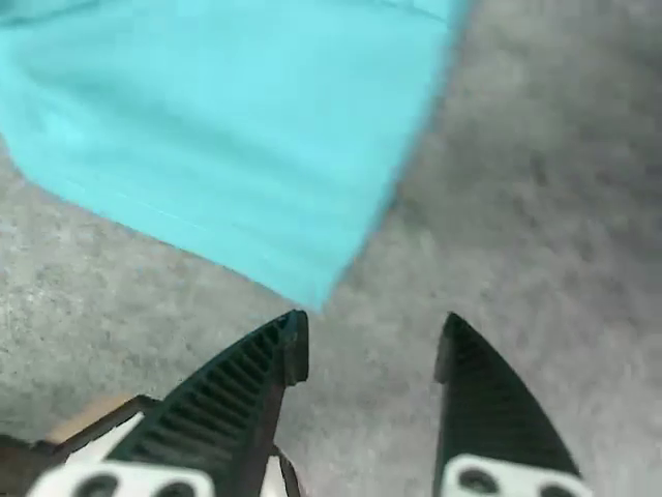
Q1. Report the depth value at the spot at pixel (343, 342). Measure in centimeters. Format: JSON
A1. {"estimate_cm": 18.6}

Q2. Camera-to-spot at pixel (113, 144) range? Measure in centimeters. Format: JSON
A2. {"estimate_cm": 15.3}

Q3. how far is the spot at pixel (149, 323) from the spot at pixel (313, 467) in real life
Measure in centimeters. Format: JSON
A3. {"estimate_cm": 10.1}

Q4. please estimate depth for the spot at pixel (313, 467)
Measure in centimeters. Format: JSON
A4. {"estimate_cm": 21.8}

